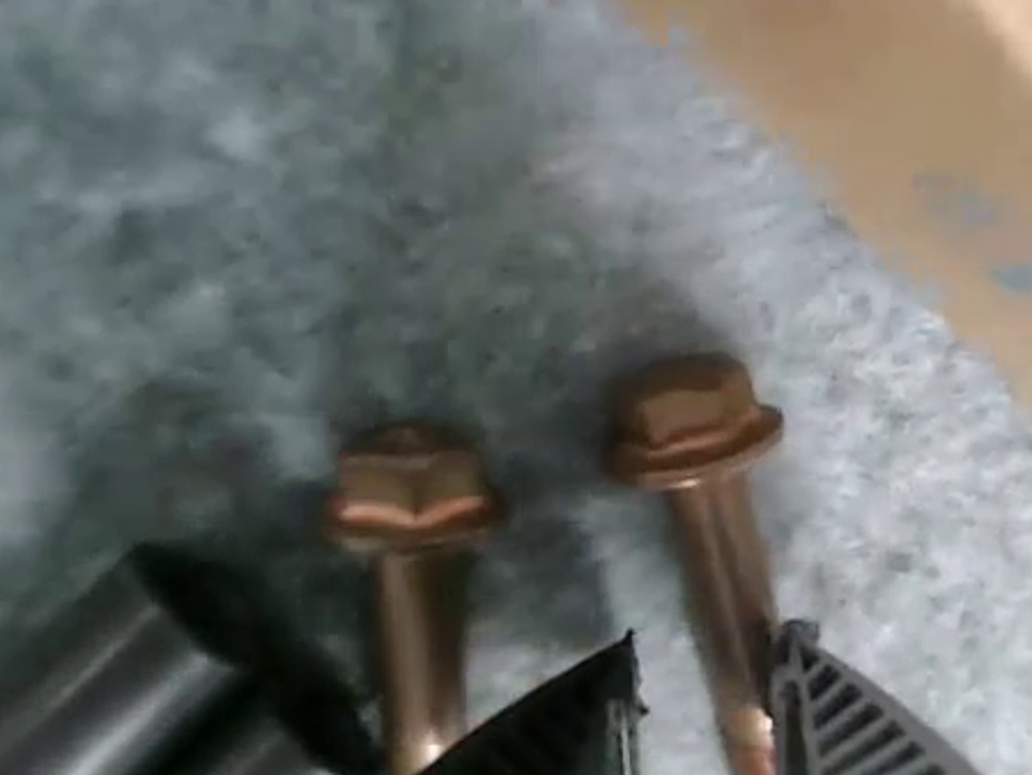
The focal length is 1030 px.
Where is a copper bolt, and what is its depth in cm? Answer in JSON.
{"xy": [417, 502], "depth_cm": 10.3}
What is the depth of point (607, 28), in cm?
10.9
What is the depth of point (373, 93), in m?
0.105
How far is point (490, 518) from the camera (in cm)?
10.7
